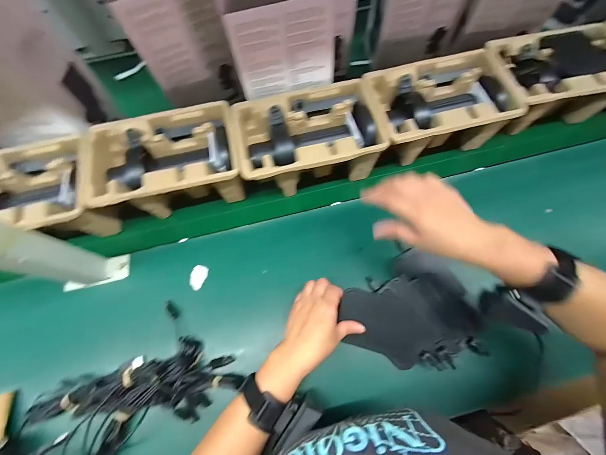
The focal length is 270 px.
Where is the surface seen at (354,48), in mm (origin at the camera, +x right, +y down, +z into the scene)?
(128, -444, 670)

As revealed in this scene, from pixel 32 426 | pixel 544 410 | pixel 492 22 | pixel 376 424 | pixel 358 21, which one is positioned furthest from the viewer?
pixel 358 21

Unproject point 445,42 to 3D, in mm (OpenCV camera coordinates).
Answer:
(295, -383, 558)

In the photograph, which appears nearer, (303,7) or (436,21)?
(303,7)

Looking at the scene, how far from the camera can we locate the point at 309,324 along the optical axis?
0.348 meters

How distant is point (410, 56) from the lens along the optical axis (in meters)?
0.576

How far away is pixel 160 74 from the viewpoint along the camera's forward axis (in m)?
0.454

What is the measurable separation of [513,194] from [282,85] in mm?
900

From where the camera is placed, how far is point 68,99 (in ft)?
1.365

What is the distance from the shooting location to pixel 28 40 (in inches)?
13.83

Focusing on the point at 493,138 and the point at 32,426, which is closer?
the point at 32,426

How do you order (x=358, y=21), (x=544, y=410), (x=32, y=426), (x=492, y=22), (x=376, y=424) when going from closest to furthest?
(x=376, y=424), (x=544, y=410), (x=32, y=426), (x=492, y=22), (x=358, y=21)

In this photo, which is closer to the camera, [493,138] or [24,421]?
[24,421]

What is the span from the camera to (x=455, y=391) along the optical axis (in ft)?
1.272

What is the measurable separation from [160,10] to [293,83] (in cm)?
21.6

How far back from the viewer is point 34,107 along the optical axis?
0.387 metres

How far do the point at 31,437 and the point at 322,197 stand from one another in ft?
1.848

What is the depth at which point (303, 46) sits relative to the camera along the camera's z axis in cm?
40.8

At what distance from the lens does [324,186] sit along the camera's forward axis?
54.3 cm

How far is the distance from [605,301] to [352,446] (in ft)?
0.947

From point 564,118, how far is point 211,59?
72.8 cm

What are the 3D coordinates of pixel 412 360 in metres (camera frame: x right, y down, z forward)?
(0.156, 0.189, 0.384)

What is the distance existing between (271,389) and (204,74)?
20.70 inches
